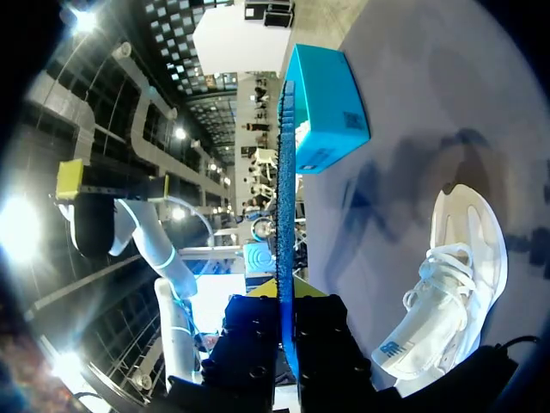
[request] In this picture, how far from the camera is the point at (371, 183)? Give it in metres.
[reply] 0.365 metres
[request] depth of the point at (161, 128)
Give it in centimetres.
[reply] 522.1 centimetres
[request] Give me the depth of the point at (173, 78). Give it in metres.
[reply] 4.626 metres
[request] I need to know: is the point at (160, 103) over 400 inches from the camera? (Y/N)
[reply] N
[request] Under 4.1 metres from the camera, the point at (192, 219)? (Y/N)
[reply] N
